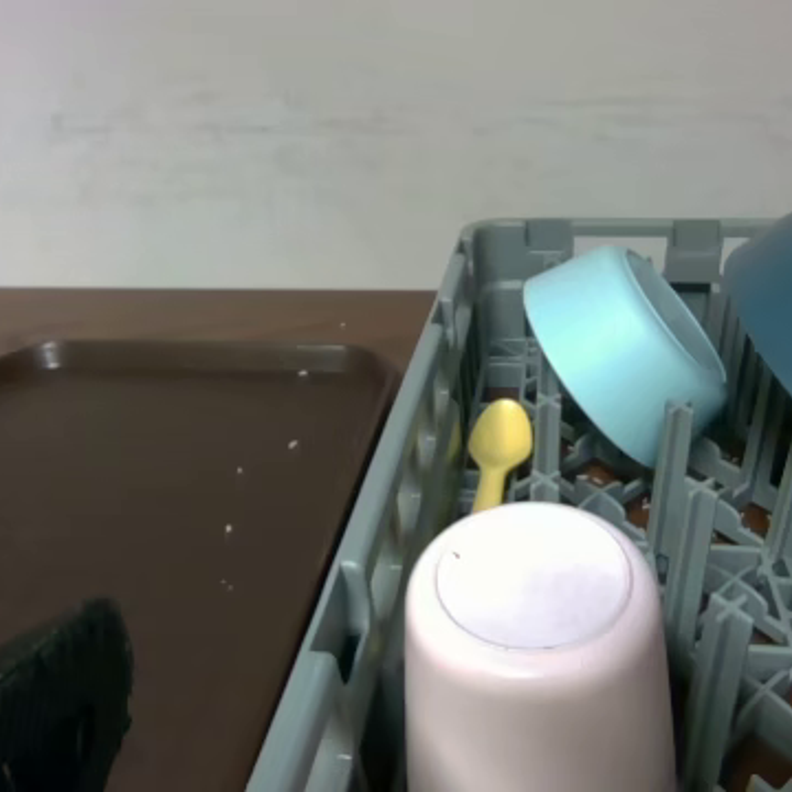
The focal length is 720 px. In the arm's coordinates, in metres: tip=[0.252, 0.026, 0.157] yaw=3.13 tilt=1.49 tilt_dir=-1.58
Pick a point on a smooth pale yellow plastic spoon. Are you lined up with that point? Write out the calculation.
Smooth pale yellow plastic spoon: at (500, 441)
Spot straight below the gripper: below the picture
Offset right in the picture: about 0.009 m
Offset up in the picture: about 0.246 m
Picture right, in the arm's axes = (cos(yaw), sin(yaw)) = (cos(3.13), sin(3.13)) = (-1.000, 0.012)
Picture up, in the arm's axes = (-sin(yaw), cos(yaw)) = (-0.012, -1.000)
Move = offset right * picture right + offset up * picture up = 0.009 * (-1.000, 0.012) + 0.246 * (-0.012, -1.000) = (-0.012, -0.246) m
Target = tip + move = (0.252, 0.026) + (-0.012, -0.246) = (0.240, -0.220) m
Length of the move = sqrt((-0.012)^2 + (-0.246)^2) = 0.246 m
Lined up (within 0.02 m)? 0.246 >= 0.02, so no
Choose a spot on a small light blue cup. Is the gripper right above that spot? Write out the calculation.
Small light blue cup: at (628, 348)
Spot straight below the gripper: below the picture
Offset right in the picture: about 0.066 m
Offset up in the picture: about 0.218 m
Picture right, in the arm's axes = (cos(yaw), sin(yaw)) = (cos(3.13), sin(3.13)) = (-1.000, 0.012)
Picture up, in the arm's axes = (-sin(yaw), cos(yaw)) = (-0.012, -1.000)
Move = offset right * picture right + offset up * picture up = 0.066 * (-1.000, 0.012) + 0.218 * (-0.012, -1.000) = (-0.069, -0.217) m
Target = tip + move = (0.252, 0.026) + (-0.069, -0.217) = (0.183, -0.191) m
Length of the move = sqrt((-0.069)^2 + (-0.217)^2) = 0.228 m
Lined up (within 0.02 m)? 0.228 >= 0.02, so no
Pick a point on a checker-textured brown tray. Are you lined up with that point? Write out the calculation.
Checker-textured brown tray: at (128, 471)
Spot straight below the gripper: below the picture
Offset right in the picture: about -0.205 m
Offset up in the picture: about 0.268 m
Picture right, in the arm's axes = (cos(yaw), sin(yaw)) = (cos(3.13), sin(3.13)) = (-1.000, 0.012)
Picture up, in the arm's axes = (-sin(yaw), cos(yaw)) = (-0.012, -1.000)
Move = offset right * picture right + offset up * picture up = -0.205 * (-1.000, 0.012) + 0.268 * (-0.012, -1.000) = (0.202, -0.270) m
Target = tip + move = (0.252, 0.026) + (0.202, -0.270) = (0.454, -0.244) m
Length of the move = sqrt(0.202^2 + (-0.270)^2) = 0.337 m
Lined up (within 0.02 m)? 0.337 >= 0.02, so no
